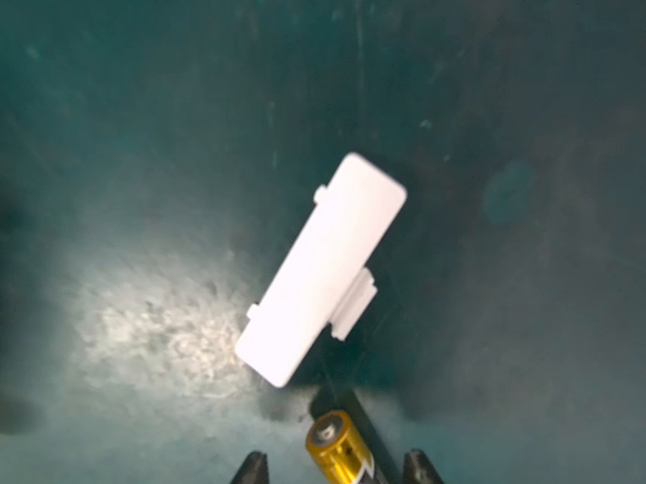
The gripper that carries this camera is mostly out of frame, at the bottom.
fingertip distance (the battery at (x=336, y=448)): 7 mm
